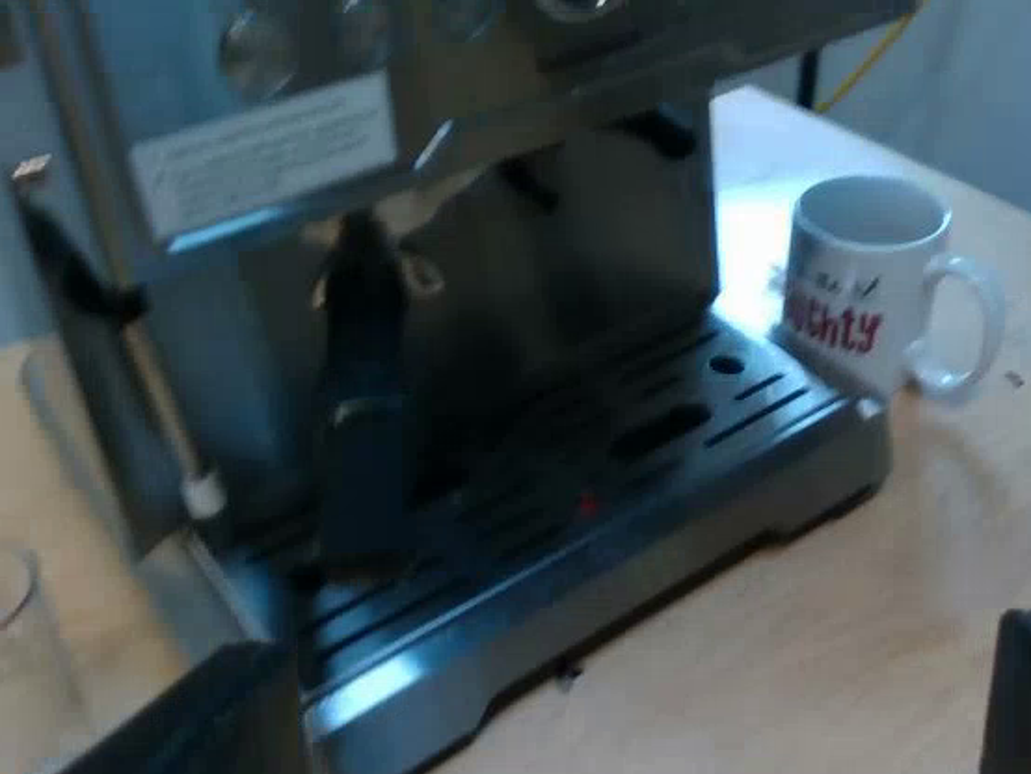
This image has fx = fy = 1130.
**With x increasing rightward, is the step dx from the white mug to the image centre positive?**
no

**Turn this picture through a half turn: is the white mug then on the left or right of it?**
left

